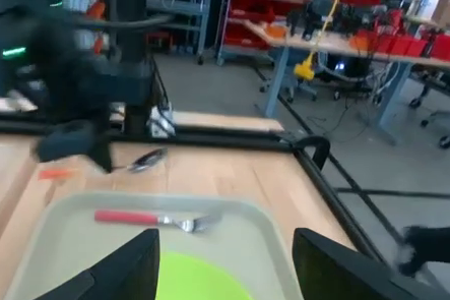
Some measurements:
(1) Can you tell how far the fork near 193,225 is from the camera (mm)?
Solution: 510 mm
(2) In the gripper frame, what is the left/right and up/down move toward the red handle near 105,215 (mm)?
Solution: 145 mm to the left, 162 mm down
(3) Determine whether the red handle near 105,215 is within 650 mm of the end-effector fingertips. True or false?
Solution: true
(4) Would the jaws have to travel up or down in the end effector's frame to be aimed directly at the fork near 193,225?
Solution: down
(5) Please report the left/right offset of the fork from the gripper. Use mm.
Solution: 12 mm to the left
